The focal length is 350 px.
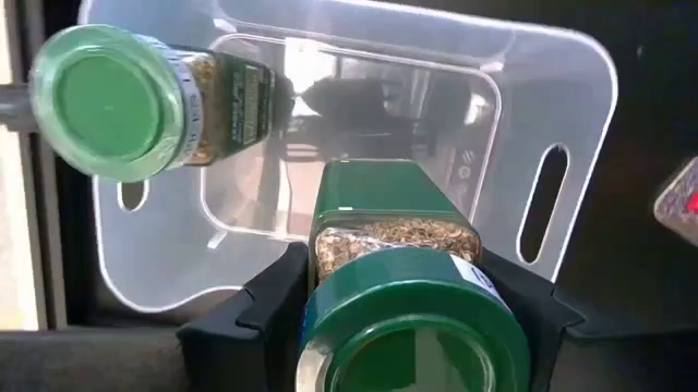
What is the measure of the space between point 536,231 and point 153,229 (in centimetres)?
23.5

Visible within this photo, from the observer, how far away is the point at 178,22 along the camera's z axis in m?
0.198

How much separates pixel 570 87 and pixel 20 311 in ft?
1.248

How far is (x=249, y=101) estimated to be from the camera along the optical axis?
159 mm

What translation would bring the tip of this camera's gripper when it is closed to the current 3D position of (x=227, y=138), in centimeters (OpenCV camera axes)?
(-5.9, -4.3, 2.8)

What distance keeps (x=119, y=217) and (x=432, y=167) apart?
0.171m

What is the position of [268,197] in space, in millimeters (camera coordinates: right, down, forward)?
(-54, -1, 229)

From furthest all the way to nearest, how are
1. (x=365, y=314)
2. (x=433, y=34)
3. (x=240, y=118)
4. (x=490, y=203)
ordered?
1. (x=490, y=203)
2. (x=433, y=34)
3. (x=240, y=118)
4. (x=365, y=314)

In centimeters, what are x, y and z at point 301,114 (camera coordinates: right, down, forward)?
(-3.1, -5.1, 21.3)

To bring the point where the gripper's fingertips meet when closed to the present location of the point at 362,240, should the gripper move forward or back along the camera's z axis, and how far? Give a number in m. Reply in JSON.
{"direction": "back", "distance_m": 0.026}

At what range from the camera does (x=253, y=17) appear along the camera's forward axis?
198 mm

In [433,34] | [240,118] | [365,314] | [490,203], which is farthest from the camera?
[490,203]

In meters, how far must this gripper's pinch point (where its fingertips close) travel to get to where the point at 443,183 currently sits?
0.130

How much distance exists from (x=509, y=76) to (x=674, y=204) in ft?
0.429

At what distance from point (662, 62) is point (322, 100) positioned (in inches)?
7.93

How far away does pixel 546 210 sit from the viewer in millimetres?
233

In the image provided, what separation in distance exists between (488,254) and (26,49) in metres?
0.245

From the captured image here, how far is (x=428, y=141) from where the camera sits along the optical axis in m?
0.218

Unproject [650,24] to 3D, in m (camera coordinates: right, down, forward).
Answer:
(0.170, -0.100, 0.199)

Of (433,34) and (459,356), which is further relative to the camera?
(433,34)

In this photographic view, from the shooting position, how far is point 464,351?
0.211 ft

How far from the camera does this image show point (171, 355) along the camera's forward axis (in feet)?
0.122

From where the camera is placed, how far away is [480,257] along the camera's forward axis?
0.090 metres

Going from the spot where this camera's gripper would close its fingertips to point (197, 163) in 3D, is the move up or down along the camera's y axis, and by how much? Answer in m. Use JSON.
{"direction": "up", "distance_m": 0.032}

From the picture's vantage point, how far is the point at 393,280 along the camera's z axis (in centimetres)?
6.2

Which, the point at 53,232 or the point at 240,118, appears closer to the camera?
the point at 240,118

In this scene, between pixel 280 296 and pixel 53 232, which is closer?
pixel 280 296
